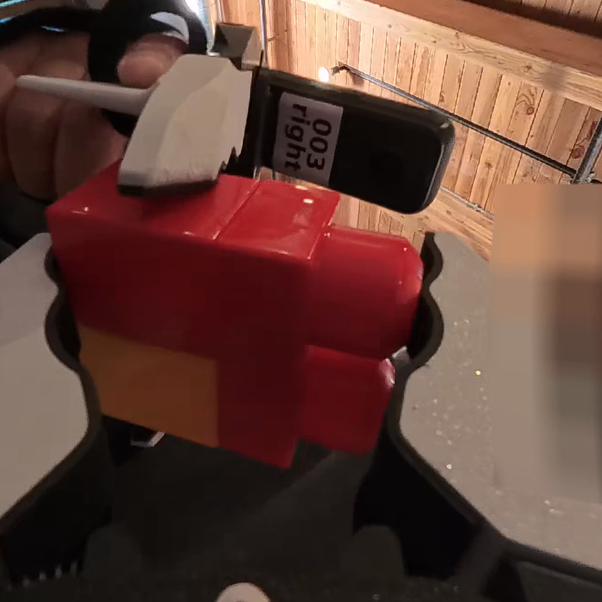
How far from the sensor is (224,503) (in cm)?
37.5

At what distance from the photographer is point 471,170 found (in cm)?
342.4

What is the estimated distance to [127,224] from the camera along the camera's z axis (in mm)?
99

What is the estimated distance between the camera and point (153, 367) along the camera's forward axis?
120mm

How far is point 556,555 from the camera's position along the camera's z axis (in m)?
0.063

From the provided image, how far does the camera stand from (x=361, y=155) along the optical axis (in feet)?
0.726

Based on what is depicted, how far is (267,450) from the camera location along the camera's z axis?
12.6 centimetres

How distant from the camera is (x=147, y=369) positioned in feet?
0.395

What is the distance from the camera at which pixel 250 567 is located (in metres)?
0.326
